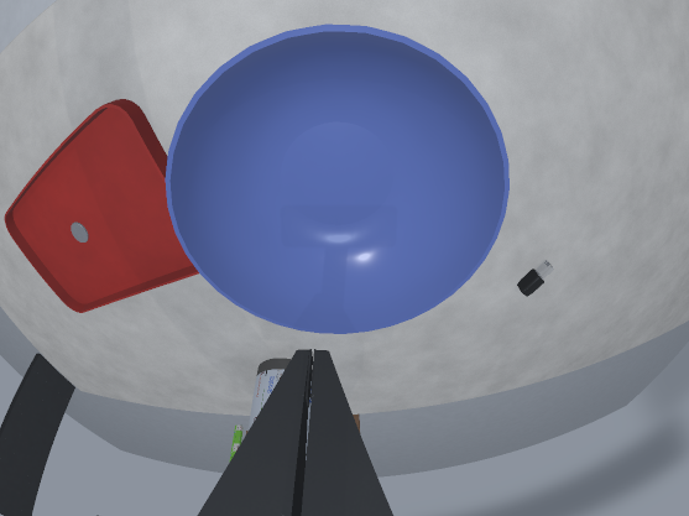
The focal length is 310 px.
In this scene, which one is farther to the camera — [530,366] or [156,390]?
[156,390]

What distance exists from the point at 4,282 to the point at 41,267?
17.6cm

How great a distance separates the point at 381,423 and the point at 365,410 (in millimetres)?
1929

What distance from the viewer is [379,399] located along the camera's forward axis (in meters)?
0.395

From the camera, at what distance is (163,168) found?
17.3 centimetres

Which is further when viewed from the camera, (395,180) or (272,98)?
(395,180)

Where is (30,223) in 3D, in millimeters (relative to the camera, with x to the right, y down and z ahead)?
(-328, -35, 196)

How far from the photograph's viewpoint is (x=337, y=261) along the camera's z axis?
0.222 m

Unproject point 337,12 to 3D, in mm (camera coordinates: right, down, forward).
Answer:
(-4, -135, 131)

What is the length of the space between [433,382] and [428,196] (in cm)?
28.3

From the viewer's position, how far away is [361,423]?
6.648 ft

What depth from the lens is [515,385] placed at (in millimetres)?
408

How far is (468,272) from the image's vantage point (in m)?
0.176

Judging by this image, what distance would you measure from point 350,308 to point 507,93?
0.183m

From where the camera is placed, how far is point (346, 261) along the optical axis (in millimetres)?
222

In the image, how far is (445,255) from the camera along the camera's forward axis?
19.2 centimetres
